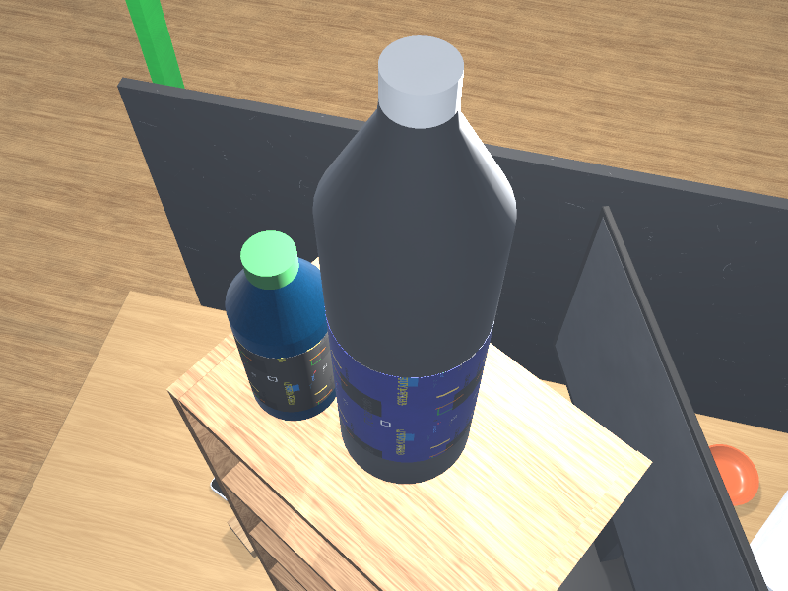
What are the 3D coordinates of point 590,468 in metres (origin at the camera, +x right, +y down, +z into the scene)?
(0.129, 0.114, 0.523)

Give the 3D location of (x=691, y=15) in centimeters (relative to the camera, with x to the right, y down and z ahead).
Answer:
(109.5, -103.0, 292.0)

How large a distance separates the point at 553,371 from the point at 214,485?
2.494ft

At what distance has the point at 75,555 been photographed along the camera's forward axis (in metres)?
1.15

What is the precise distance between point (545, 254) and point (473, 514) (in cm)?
86.6

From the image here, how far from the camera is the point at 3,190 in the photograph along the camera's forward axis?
2.46 metres

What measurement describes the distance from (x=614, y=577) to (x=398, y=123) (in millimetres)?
1009

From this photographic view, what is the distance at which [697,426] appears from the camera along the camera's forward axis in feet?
2.49

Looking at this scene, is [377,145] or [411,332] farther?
[411,332]

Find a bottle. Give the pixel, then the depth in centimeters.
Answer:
[282, 328], 44.5 centimeters

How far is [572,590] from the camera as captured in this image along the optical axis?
1.12 metres

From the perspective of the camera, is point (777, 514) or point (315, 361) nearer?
point (315, 361)

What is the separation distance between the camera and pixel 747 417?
1.61m

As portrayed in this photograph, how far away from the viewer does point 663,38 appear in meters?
2.85

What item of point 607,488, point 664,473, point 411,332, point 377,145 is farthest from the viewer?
point 664,473

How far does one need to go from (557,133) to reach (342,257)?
240.0 centimetres

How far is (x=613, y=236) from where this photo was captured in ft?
2.90

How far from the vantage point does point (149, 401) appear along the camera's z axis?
4.188 ft
